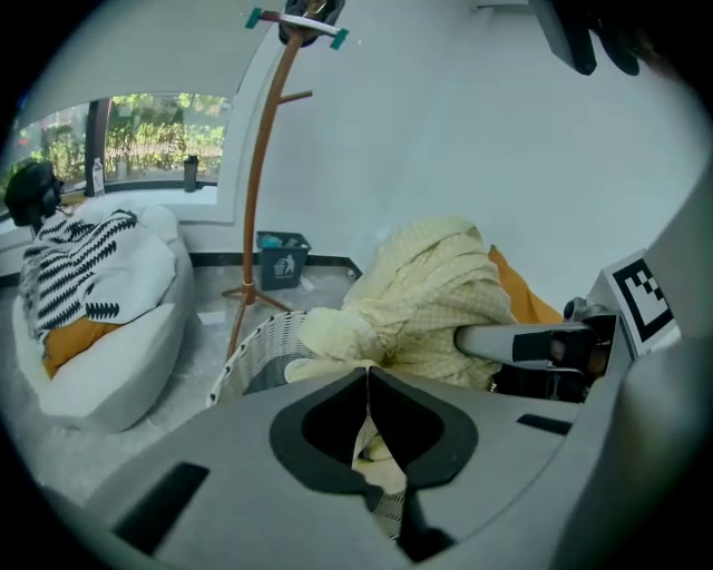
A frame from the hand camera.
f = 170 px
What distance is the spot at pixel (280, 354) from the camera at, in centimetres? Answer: Roughly 36.9 centimetres.
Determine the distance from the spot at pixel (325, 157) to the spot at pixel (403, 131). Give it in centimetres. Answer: Looks like 52.5 centimetres.
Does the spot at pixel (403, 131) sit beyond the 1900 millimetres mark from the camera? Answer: No
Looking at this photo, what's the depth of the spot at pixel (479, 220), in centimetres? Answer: 70.0 centimetres.
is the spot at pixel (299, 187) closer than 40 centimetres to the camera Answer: No
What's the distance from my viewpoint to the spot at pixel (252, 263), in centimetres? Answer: 50.5 centimetres or so.
